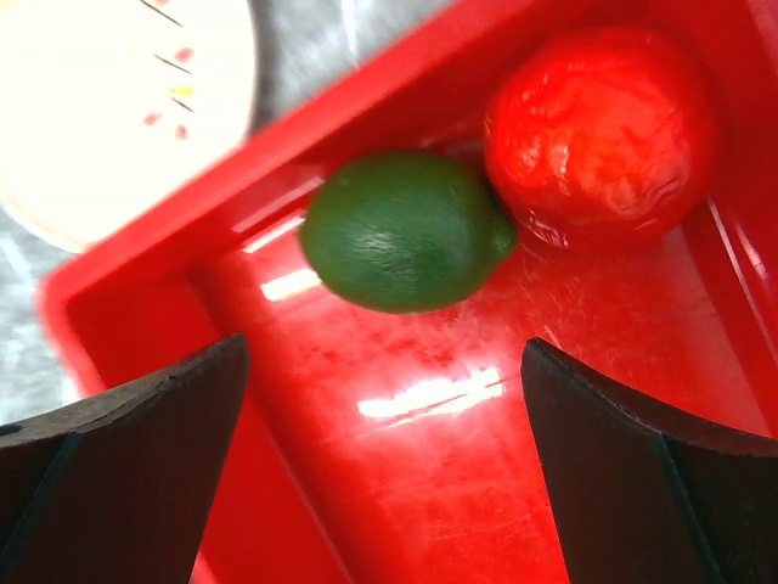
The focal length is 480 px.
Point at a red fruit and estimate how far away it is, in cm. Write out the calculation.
Position in the image: (603, 133)
Edge pixels: (602, 29), (602, 247)
Apparent size = 247 - 29 = 218 px
True size: about 7.0 cm
Depth = focal length * true size / apparent size = 480 * 7.0 / 218 = 15.4 cm
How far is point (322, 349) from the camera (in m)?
0.258
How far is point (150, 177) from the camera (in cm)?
26.1
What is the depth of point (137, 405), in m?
0.090
